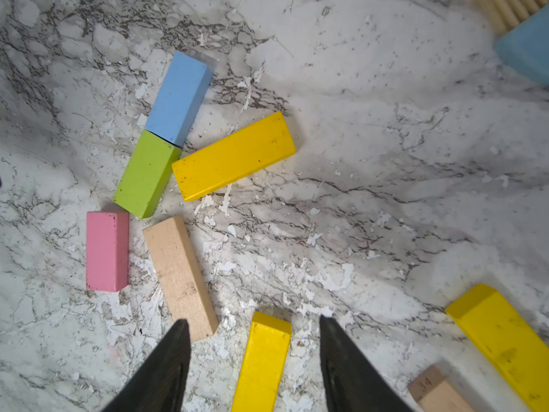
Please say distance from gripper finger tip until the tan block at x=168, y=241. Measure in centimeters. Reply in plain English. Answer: 11.1 cm, roughly.
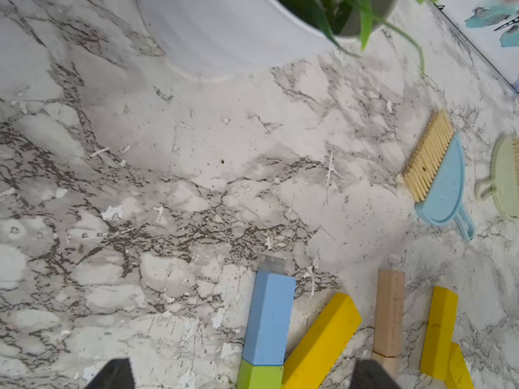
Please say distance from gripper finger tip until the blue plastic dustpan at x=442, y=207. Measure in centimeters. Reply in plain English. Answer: 39.8 cm, roughly.
